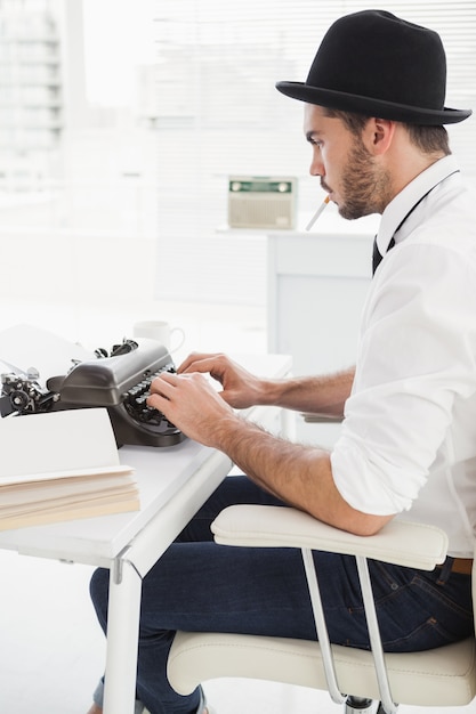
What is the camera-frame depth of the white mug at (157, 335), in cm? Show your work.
Edges: (135, 324), (184, 343)
Actual size parallel to the image plane ≈ 9.3 cm
Apparent size = sqrt((184 - 135)^2 + (343 - 324)^2) = 53 px
Focal length ≈ 1500 px
Distance = focal length * actual size / apparent size = 1500 * 9.3 / 53 = 263.2 cm
